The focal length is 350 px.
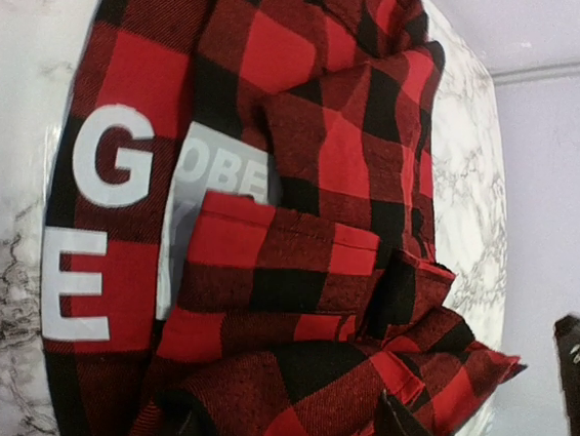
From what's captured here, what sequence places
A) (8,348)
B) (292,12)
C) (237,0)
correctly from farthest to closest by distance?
1. (292,12)
2. (237,0)
3. (8,348)

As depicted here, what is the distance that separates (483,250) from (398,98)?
1.062 feet

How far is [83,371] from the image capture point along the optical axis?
0.095m

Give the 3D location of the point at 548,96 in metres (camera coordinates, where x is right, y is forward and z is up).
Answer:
(0.522, 0.537, 0.251)

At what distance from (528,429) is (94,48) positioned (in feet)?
2.924

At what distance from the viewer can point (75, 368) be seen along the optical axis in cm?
9.3

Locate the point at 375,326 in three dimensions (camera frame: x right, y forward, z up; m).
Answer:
(0.048, 0.183, -0.061)

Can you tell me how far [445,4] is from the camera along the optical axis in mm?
387

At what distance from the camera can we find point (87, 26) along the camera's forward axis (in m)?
0.103

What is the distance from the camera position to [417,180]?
0.849 feet

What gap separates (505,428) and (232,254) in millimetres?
811

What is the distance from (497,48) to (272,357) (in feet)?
2.104

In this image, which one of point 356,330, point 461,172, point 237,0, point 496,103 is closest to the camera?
point 237,0

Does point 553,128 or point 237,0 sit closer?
point 237,0

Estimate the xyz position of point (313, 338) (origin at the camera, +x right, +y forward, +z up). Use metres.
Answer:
(0.011, 0.153, -0.055)

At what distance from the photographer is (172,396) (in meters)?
0.084

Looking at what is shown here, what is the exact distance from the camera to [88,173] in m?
0.099

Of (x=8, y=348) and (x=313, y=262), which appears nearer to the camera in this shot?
(x=8, y=348)

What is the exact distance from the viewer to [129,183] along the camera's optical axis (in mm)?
108

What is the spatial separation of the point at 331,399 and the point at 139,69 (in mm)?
140

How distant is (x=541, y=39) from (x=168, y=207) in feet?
2.118

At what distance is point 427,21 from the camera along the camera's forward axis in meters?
0.261

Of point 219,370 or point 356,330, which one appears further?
point 356,330
